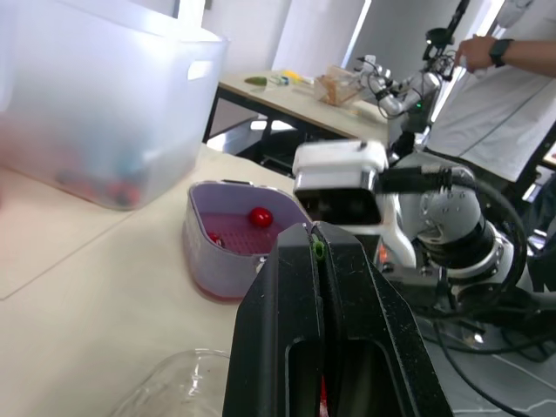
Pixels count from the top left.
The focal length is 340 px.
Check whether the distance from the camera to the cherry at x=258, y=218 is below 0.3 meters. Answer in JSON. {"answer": false}
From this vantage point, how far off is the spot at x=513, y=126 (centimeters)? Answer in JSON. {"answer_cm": 100.3}
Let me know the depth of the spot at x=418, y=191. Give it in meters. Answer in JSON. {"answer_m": 0.160}
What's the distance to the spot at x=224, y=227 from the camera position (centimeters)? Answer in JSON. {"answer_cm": 44.1}
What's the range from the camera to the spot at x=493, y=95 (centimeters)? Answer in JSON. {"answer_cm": 100.9}
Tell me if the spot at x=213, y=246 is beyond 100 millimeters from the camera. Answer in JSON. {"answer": true}
